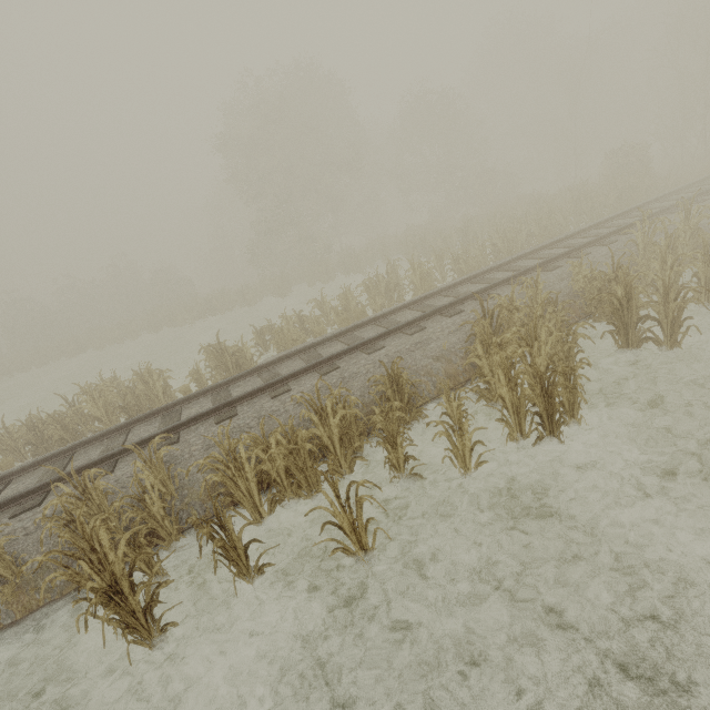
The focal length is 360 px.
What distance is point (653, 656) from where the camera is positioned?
302 cm

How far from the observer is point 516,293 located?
9.47 meters

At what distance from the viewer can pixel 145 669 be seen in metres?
4.23

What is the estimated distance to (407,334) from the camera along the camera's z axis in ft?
29.2

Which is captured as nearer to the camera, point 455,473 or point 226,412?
point 455,473

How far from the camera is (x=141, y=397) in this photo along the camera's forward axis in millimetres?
10852

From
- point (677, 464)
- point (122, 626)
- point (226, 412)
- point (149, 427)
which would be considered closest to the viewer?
point (122, 626)

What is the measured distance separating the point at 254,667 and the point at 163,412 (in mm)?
6365

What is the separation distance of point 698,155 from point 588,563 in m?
31.3

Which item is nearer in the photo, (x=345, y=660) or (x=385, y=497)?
(x=345, y=660)

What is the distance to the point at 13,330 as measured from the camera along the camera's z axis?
3494 centimetres

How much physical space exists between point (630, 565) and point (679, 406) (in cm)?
312

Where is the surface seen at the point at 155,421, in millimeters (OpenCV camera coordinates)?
(-4812, 1595, 8578)

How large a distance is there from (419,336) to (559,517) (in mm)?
4952

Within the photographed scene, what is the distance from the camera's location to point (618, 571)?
3688 mm

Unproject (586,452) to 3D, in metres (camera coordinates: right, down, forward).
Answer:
(3.42, 1.44, 5.25)

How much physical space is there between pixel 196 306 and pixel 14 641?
24.7 m

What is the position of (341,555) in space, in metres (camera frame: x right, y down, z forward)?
(-0.19, 2.76, 4.89)

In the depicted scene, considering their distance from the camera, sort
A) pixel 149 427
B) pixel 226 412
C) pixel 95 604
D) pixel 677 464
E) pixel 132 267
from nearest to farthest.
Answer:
1. pixel 95 604
2. pixel 677 464
3. pixel 226 412
4. pixel 149 427
5. pixel 132 267

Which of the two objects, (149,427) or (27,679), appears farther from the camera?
(149,427)

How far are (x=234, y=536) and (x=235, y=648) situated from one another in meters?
1.23

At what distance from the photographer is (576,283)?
8.86m
